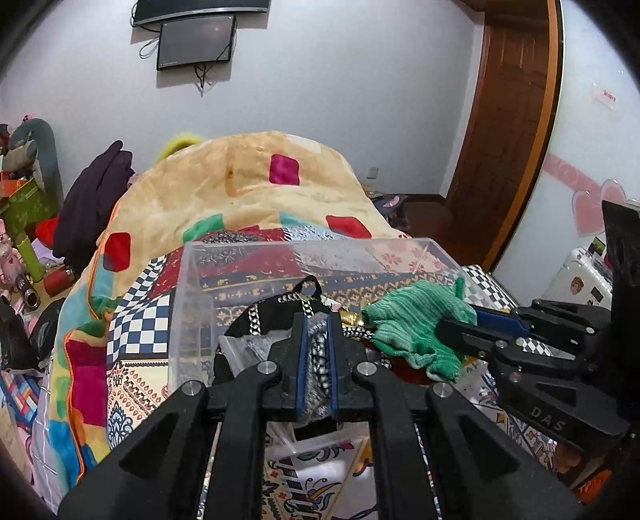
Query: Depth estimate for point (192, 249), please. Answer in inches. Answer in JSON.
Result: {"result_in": 6.9}
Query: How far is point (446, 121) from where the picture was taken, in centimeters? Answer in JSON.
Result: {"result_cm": 167.0}
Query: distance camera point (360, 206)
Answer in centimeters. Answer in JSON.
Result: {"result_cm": 66.5}
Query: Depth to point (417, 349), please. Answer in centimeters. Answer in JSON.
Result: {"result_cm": 13.5}
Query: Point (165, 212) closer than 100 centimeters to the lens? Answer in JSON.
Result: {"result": true}
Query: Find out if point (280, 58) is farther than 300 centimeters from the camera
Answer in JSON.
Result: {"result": false}
